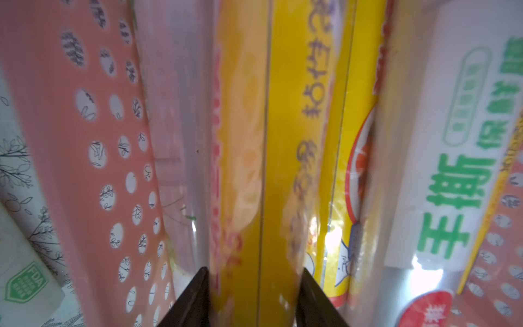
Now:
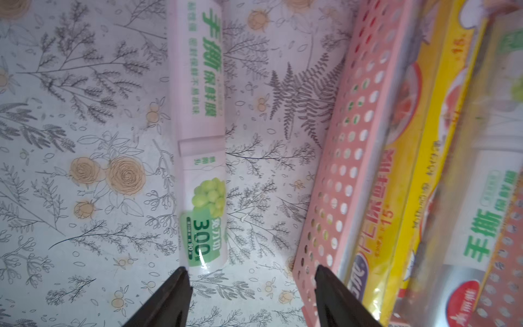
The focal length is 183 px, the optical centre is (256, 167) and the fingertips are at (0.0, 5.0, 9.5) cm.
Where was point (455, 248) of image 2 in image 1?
[401, 237]
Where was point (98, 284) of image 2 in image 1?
out of view
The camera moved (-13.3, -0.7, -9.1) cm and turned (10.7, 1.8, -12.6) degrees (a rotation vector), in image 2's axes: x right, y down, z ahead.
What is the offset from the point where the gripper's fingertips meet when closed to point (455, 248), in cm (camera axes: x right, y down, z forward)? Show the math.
In image 1: (401, 237)
Lens distortion: small
Corrected for the turn = (401, 237) rotated by (-10.7, -1.8, 12.6) degrees = (383, 311)
Disparity in x = 383 - 455 = -72 px
Pixels from centre = 383 - 256 = 127 px
Depth = (focal length * move right - pixels from centre * move ahead) / disparity = (183 * (-13.3) - 127 * (-9.1)) / (-72) = (-2433.9 - (-1155.7)) / (-72) = -1278.2 / (-72) = 17.8 cm
Right of the camera: about 19.4 cm
Down from the camera: about 7.3 cm
Offset = (right, down, depth) - fingertips = (19.4, 7.3, 17.8) - (0.0, 5.0, 9.5) = (19.4, 2.3, 8.3) cm
Between the fingers? no
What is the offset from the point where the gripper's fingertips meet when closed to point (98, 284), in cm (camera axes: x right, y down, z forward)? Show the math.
In image 1: out of view, so can't triangulate
Depth: about 20.5 cm
Right of the camera: about -17.7 cm
Down from the camera: about 12.2 cm
Offset = (right, down, depth) - fingertips = (-17.7, 12.2, 20.5) - (0.0, 5.0, 9.5) = (-17.7, 7.2, 11.0) cm
Between the fingers? no
